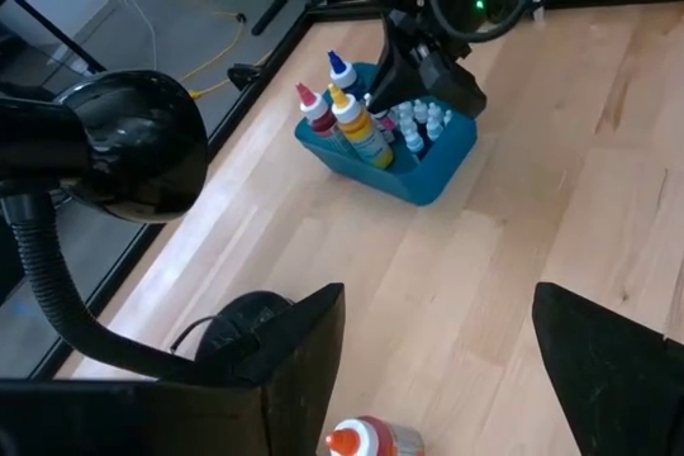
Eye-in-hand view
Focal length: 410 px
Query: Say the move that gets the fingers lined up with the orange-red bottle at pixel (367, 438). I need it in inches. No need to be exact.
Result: left: 1 inch; down: 6 inches
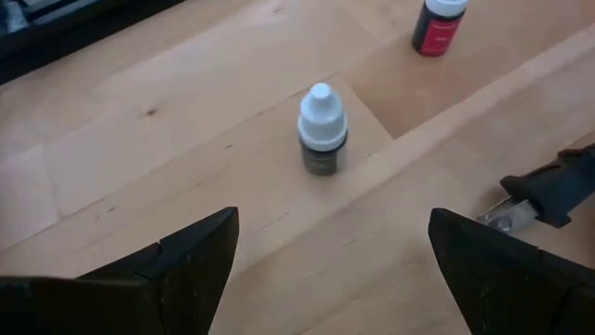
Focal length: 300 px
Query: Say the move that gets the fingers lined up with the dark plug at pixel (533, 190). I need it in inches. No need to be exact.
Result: right: 3 inches; up: 1 inch
